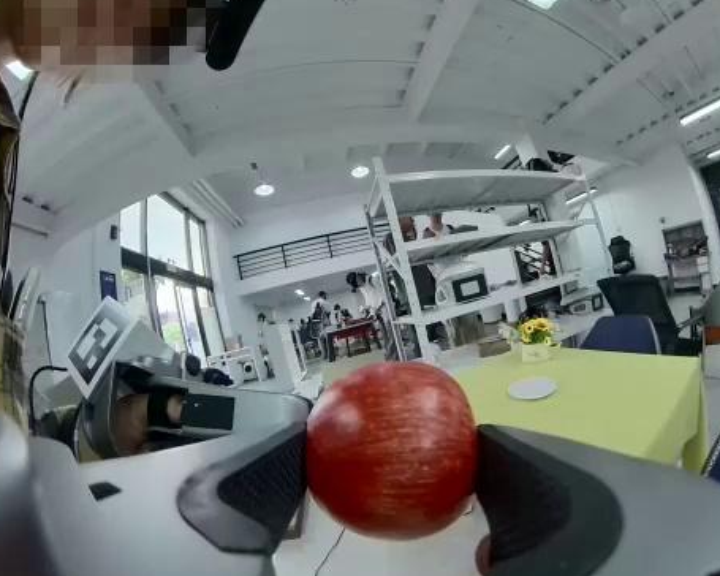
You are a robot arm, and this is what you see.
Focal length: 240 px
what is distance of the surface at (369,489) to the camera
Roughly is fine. Roughly 8 centimeters from the viewpoint.
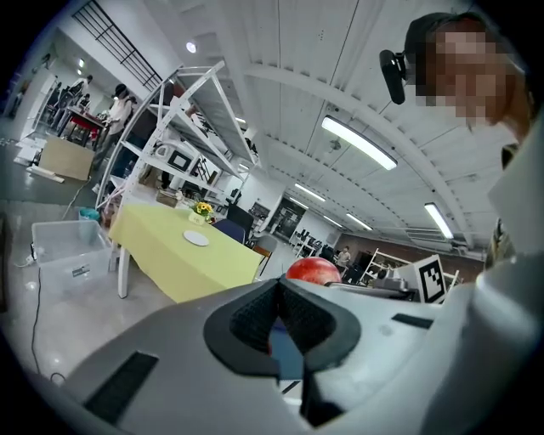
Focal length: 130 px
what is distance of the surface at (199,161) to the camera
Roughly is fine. Roughly 389 centimeters from the viewpoint.
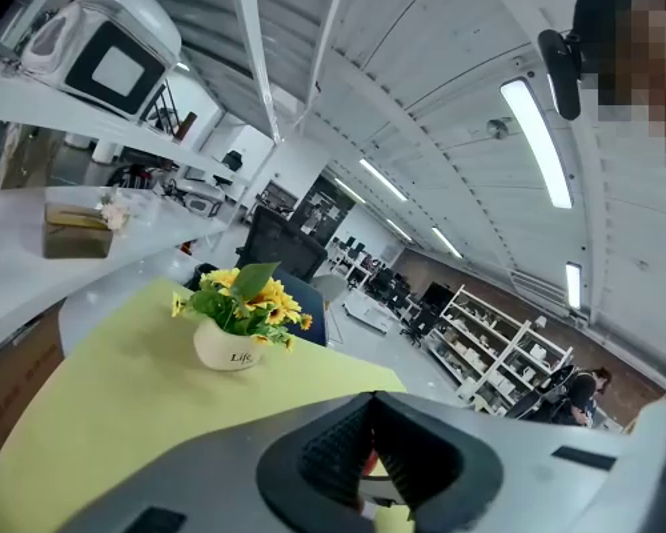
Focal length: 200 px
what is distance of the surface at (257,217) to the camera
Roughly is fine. Roughly 111 centimeters from the viewpoint.
